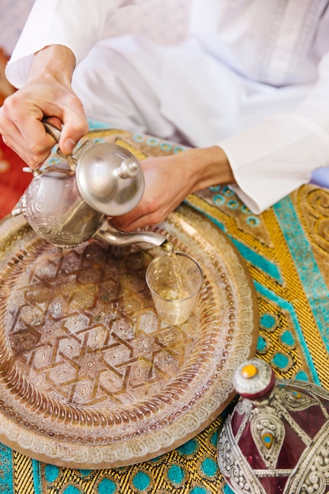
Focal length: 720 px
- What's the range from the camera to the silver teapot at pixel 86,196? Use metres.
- About 0.648 m.
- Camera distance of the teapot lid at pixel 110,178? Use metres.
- It's 0.643 m away.
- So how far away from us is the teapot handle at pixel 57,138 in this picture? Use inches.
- It's about 28.4 in away.
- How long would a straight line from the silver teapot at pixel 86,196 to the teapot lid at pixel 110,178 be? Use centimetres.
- The distance is about 2.7 cm.
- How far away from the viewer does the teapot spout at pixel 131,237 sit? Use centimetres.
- Close to 75.4 cm.
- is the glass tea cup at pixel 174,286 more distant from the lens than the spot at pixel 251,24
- No.
